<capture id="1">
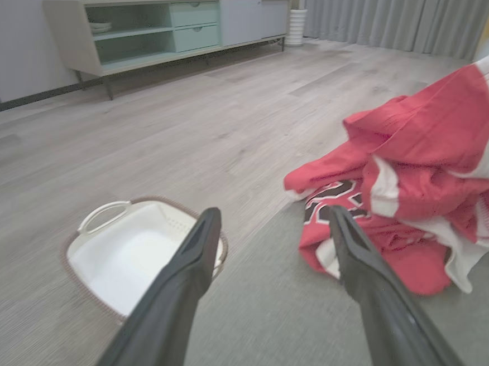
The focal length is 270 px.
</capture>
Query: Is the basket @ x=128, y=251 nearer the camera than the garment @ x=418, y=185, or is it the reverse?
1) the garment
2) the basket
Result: 1
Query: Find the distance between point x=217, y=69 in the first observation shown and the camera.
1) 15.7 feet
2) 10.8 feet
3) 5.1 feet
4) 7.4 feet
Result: 4
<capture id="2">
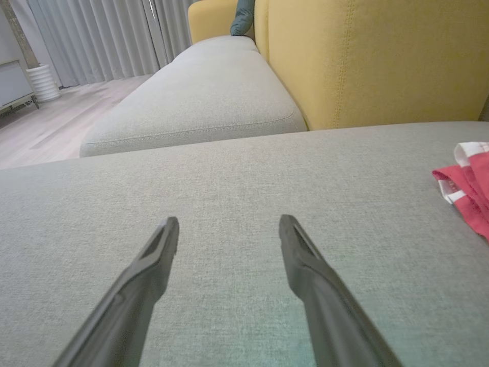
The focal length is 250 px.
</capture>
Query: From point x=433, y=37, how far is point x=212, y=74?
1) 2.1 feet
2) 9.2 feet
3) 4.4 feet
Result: 1
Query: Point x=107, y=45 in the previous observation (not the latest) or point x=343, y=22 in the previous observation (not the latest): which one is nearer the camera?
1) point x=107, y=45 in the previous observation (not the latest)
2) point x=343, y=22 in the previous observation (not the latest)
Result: 1
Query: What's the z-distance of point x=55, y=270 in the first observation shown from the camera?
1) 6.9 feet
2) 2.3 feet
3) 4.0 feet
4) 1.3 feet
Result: 2
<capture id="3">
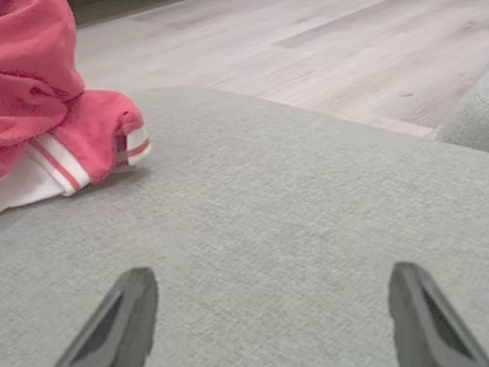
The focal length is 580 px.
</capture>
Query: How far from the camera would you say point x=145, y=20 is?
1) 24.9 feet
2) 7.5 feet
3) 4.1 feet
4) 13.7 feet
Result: 2
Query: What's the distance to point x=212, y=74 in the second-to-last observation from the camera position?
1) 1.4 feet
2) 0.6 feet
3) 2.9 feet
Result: 3
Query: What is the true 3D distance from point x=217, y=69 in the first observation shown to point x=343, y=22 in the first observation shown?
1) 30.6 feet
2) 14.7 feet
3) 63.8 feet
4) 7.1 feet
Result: 4
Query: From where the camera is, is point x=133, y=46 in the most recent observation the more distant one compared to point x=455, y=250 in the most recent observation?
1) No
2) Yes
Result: 2
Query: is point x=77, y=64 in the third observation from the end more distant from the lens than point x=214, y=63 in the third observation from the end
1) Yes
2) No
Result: 2
